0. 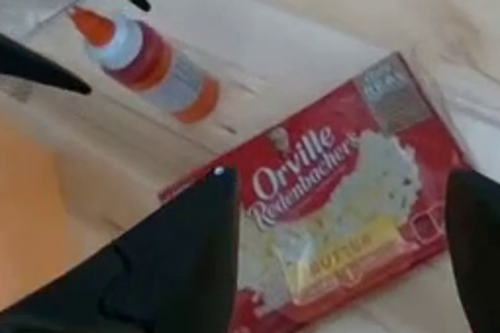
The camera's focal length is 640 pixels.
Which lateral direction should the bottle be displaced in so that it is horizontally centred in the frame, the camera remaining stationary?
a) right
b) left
a) right
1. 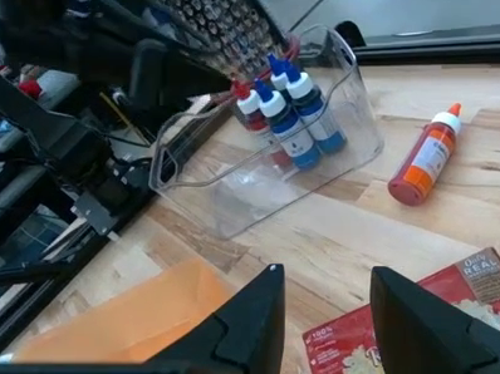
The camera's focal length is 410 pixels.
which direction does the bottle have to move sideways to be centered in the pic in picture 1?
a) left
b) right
a) left
